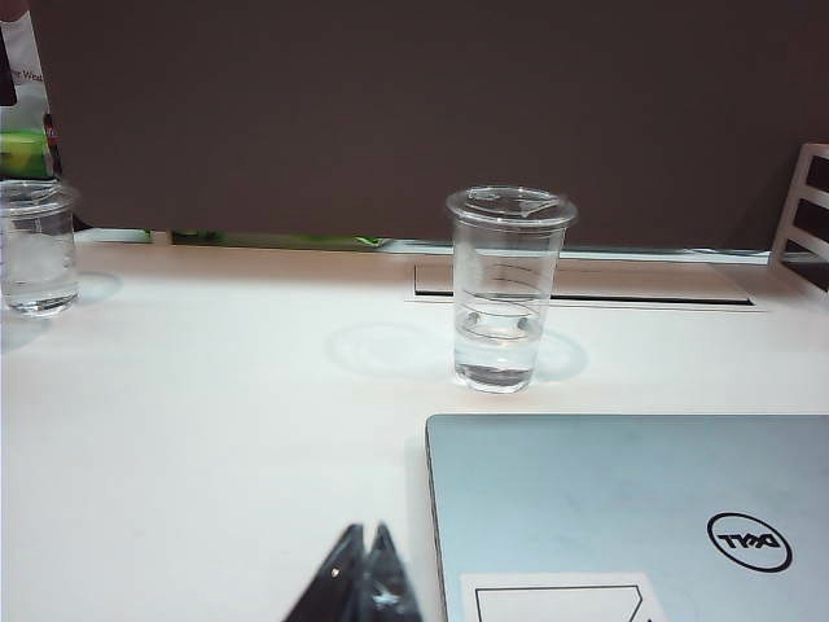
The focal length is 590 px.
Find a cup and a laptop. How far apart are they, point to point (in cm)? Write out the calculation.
Cup: at (511, 227), depth ≈ 39.2 cm
Laptop: at (687, 517), depth ≈ 31.9 cm
Gap in the image plane ≈ 18.7 cm
Depth gap = 39.2 - 31.9 = 7.3 cm
Straight-line distance = sqrt(gap in the image plane^2 + depth gap^2) = sqrt(18.7^2 + 7.3^2) = 20.1 cm
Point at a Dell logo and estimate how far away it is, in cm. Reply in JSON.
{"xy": [744, 538], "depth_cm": 30.7}
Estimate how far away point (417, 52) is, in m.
0.634
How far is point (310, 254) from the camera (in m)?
0.726
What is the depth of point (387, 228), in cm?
72.9
